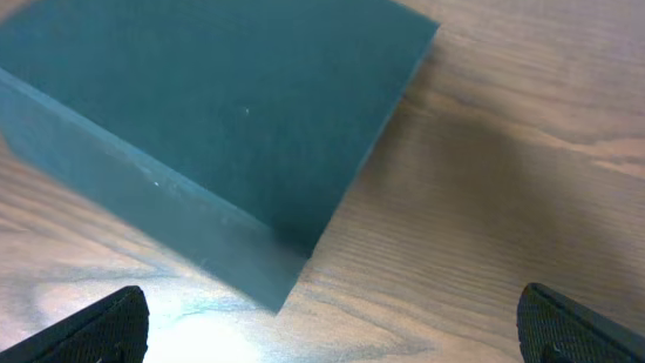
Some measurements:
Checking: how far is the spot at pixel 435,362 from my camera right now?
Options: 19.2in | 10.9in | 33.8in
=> 10.9in
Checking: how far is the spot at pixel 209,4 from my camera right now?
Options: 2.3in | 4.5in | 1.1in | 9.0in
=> 9.0in
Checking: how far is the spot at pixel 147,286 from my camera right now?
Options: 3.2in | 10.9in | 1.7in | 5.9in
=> 10.9in
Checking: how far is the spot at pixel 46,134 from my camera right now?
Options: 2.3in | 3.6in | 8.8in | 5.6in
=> 8.8in
